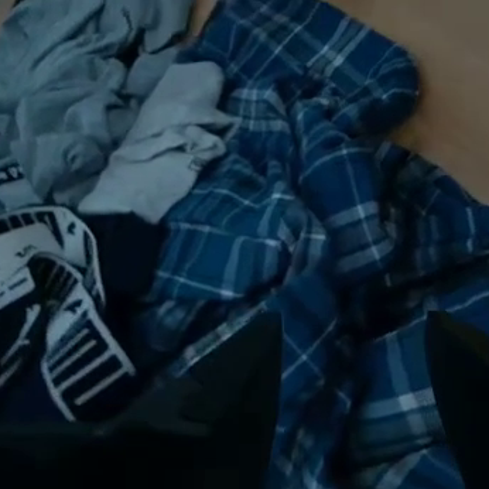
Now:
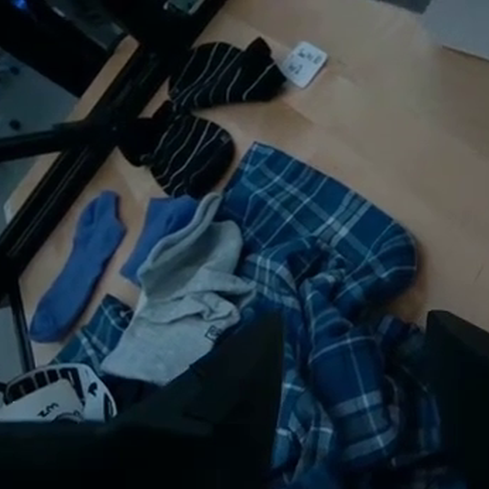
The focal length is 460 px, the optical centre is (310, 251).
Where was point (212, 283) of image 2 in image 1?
[194, 117]
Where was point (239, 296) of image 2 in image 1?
[224, 129]
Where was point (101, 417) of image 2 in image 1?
[82, 257]
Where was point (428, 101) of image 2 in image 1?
out of view
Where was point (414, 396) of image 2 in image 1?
[412, 217]
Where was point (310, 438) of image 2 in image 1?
[300, 245]
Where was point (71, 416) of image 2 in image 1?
[49, 255]
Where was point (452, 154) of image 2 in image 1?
out of view
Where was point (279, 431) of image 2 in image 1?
[267, 242]
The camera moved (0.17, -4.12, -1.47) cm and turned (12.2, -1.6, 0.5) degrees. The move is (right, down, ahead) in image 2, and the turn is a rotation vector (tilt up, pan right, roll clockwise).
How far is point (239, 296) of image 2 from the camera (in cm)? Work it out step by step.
Match in image 1: (224, 129)
Lens distortion: small
Corrected for the turn = (224, 129) rotated by (-12.2, 1.6, -0.5) degrees = (239, 231)
Shift in y = 231 - 296 = -65 px
Pixels from centre = 231 - 251 = -20 px
Depth = (focal length * move down - pixels from centre * move ahead) / shift = (460 * (-4.12) - (-20) * (-1.47)) / (-65) = (-1895.2 - 29.4) / (-65) = -1924.6 / (-65) = 29.6 cm
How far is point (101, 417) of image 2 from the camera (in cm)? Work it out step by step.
Match in image 1: (82, 257)
Lens distortion: small
Corrected for the turn = (82, 257) rotated by (-12.2, 1.6, -0.5) degrees = (93, 358)
Shift in y = 358 - 417 = -59 px
Pixels from centre = 358 - 251 = 107 px
Depth = (focal length * move down - pixels from centre * move ahead) / shift = (460 * (-4.12) - 107 * (-1.47)) / (-59) = (-1895.2 - (-157.29)) / (-59) = -1737.91 / (-59) = 29.5 cm
